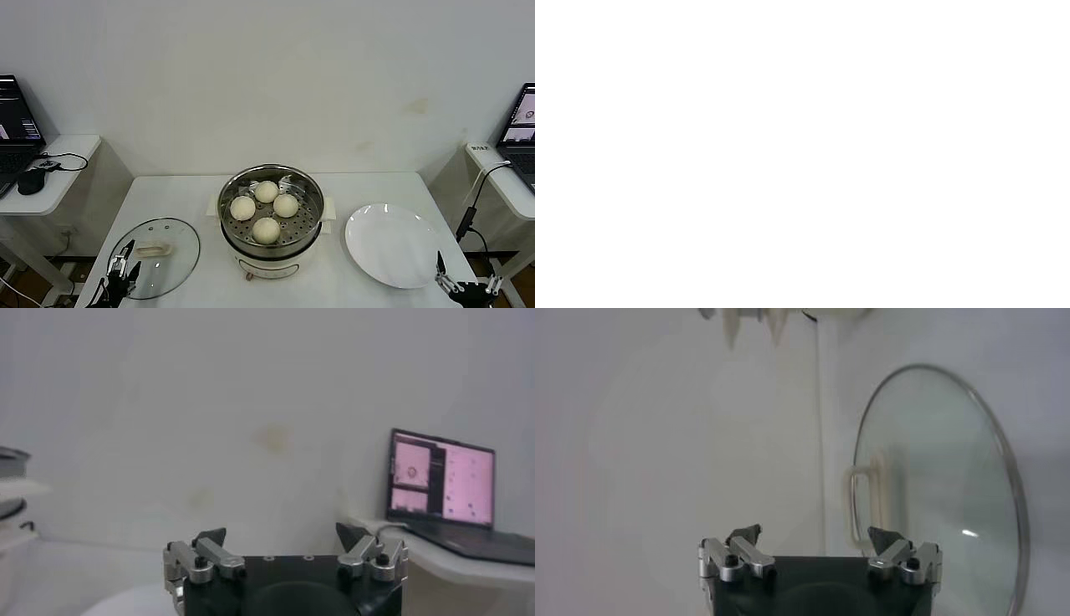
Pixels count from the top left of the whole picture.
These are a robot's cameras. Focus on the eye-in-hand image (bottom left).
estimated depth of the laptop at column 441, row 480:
79.5 cm.
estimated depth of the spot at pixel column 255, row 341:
71.1 cm.
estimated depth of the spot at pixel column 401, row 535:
60.1 cm.
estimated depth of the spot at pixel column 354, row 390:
77.0 cm.
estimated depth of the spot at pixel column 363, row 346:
77.1 cm.
